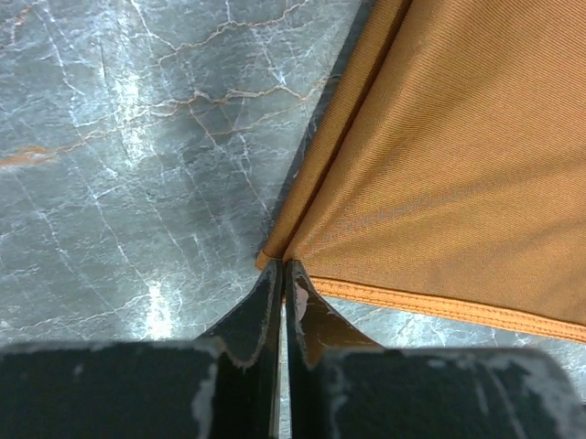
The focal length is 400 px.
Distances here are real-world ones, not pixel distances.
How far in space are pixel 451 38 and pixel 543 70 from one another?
0.038 meters

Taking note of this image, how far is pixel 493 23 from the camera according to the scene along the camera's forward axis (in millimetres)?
121

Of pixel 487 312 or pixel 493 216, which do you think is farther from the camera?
pixel 487 312

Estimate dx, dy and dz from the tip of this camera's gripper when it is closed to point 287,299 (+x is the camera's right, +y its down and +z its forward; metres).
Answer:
(0.002, 0.003, -0.040)

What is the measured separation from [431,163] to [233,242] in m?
0.078

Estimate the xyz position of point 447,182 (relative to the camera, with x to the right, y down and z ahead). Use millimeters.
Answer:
(58, -14, 148)

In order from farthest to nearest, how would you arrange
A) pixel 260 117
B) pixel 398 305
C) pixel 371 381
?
pixel 398 305 > pixel 260 117 > pixel 371 381

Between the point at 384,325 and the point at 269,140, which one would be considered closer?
the point at 269,140

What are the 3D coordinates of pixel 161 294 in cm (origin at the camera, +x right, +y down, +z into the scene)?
(-5.2, 2.9, 15.5)

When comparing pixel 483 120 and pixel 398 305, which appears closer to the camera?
pixel 483 120

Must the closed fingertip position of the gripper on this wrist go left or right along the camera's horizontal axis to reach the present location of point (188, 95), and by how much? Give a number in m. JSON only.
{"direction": "left", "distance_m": 0.028}

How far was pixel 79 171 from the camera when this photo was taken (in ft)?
0.411

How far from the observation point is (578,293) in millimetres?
195

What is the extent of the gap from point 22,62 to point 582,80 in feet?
0.582

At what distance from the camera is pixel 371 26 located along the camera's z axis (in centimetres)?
11.7

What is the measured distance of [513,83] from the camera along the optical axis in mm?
133

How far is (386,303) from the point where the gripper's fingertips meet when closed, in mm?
56

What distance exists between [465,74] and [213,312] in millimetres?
129

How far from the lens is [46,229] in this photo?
133 mm

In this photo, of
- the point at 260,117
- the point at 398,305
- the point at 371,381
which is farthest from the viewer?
the point at 398,305

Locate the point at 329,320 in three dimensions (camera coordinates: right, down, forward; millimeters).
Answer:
(8, 23, 89)

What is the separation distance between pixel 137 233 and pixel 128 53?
0.060 metres

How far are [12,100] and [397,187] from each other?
0.411 ft

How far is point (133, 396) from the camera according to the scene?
31 millimetres

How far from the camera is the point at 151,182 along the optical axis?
0.431 feet

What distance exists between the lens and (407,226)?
0.155 metres

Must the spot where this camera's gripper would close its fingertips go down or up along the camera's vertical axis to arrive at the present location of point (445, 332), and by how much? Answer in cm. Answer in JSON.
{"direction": "down", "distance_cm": 3.7}
